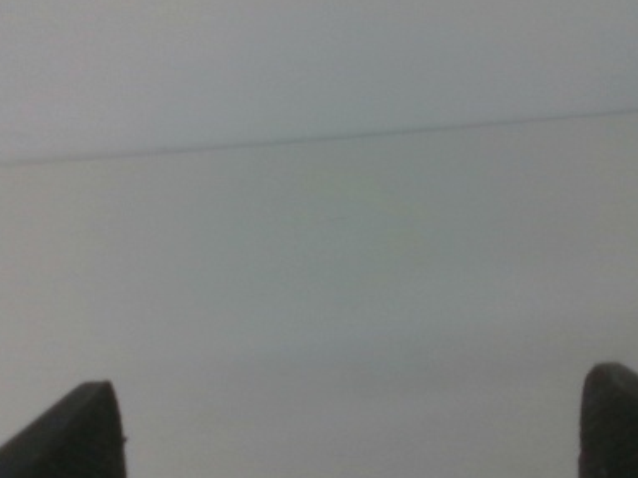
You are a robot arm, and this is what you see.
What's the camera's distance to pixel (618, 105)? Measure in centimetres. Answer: 64.9 cm
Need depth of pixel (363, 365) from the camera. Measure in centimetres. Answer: 44.1 cm
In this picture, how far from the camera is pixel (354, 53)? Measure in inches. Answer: 23.4 in
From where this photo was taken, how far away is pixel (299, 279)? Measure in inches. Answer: 19.8 in
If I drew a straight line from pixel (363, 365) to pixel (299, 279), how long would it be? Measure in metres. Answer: 0.088 m
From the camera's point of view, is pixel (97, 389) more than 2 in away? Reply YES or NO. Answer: YES
